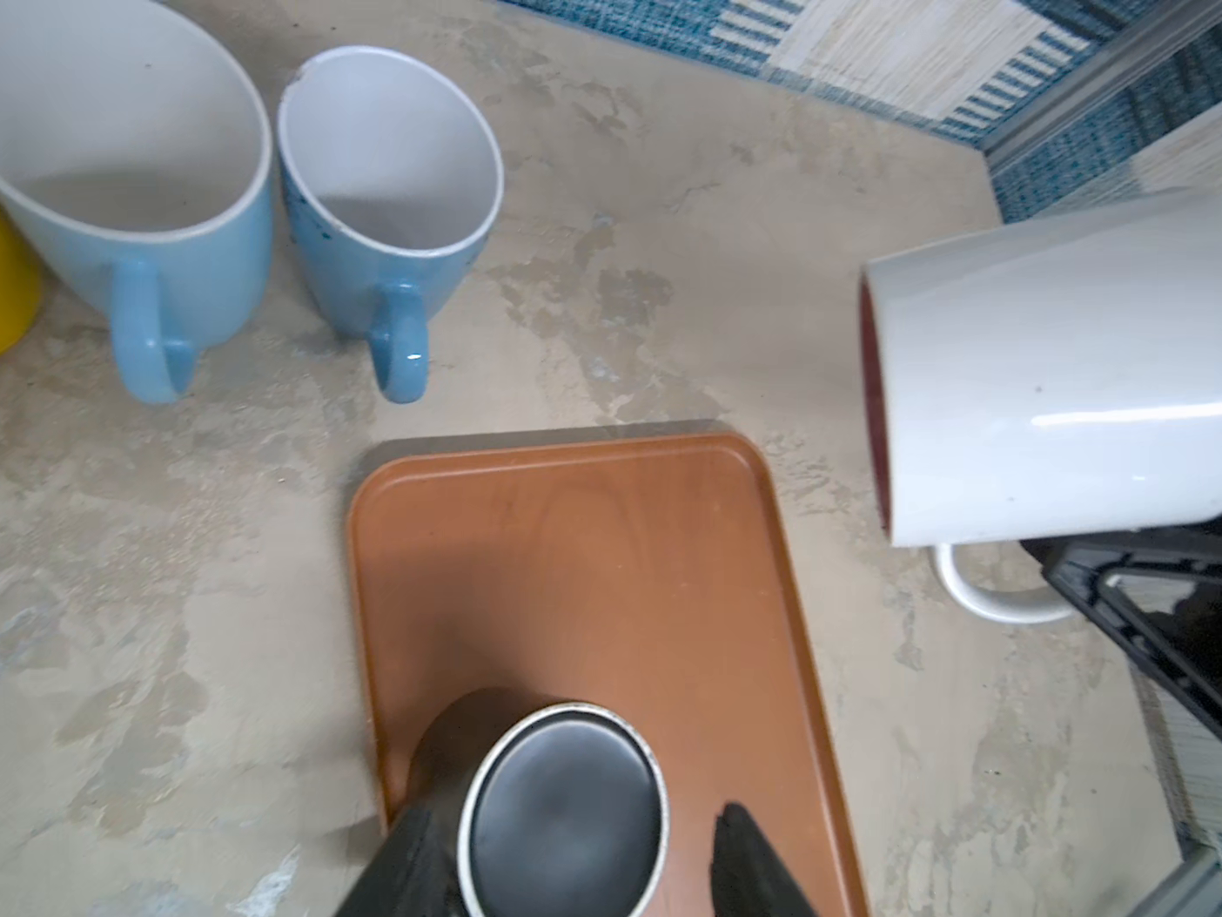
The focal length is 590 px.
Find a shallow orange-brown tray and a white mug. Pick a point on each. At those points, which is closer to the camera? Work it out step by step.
Shallow orange-brown tray: at (586, 571), depth ≈ 33.2 cm
White mug: at (1084, 350), depth ≈ 13.8 cm
Compare the depths: 13.8 < 33.2
Closer to the camera: white mug
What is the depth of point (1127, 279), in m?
0.137
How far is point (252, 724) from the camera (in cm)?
25.3
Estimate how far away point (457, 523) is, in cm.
30.6
